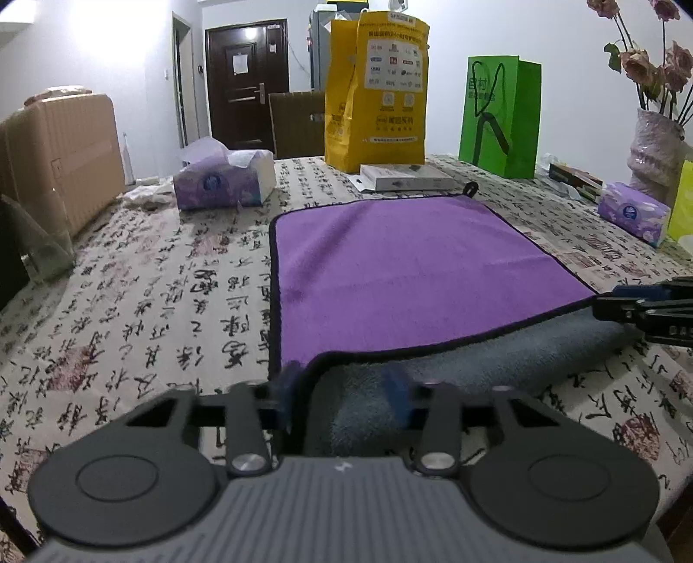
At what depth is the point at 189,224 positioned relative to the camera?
1.258 ft

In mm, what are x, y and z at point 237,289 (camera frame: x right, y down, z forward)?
(-89, 0, 259)

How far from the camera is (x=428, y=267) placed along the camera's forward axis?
0.908 ft

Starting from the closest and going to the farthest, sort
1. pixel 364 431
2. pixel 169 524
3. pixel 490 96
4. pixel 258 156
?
pixel 169 524 → pixel 364 431 → pixel 258 156 → pixel 490 96

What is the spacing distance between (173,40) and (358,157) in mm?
3421

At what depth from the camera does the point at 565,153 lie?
792 mm

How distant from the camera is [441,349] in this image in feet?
0.57

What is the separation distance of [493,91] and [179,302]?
2.249ft

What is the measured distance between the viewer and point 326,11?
7.095 feet

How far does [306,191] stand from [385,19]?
0.33 metres

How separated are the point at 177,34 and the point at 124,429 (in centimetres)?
406.0

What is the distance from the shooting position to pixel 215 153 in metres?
0.39

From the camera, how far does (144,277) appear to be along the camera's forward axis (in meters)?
0.28

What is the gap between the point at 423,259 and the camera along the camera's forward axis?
286mm

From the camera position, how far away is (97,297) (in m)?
0.25

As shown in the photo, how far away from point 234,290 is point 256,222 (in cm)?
14.4

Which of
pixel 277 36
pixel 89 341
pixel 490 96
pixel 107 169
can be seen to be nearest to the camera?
pixel 89 341

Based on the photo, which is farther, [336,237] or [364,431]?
[336,237]

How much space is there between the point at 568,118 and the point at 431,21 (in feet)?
3.90

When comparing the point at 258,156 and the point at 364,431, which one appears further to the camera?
the point at 258,156

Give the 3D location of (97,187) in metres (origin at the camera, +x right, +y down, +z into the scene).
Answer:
(-0.438, -0.180, 0.430)

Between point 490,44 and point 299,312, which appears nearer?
point 299,312

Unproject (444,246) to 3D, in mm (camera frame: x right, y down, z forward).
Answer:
(99, -42, 310)
